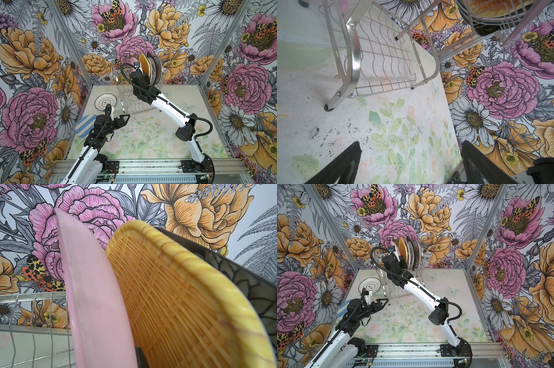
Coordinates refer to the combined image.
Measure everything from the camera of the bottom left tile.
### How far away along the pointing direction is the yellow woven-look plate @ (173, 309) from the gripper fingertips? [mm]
13 mm along the approach axis.

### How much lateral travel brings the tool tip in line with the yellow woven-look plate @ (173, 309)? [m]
Best guess: 0.037 m to the right.

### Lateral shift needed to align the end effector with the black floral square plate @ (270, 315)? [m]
0.100 m to the right, more or less.

